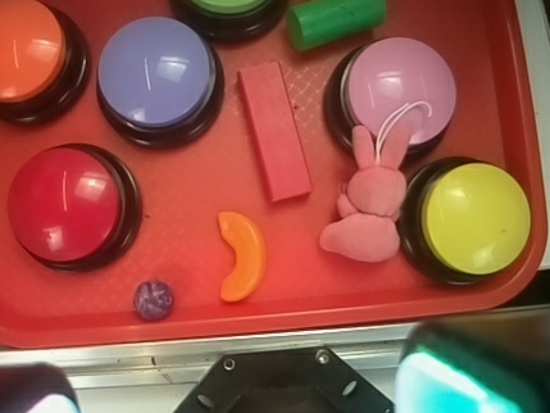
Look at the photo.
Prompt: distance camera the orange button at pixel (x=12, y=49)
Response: About 26.1 cm.

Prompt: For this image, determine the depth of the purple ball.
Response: About 26.3 cm.

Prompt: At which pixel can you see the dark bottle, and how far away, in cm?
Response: Not in frame.

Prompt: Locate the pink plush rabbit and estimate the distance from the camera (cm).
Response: (x=368, y=205), 26.8 cm

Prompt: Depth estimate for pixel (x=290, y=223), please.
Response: About 29.7 cm.

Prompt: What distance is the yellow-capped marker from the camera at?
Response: No yellow-capped marker in view.

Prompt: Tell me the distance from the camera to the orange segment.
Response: About 28.3 cm.

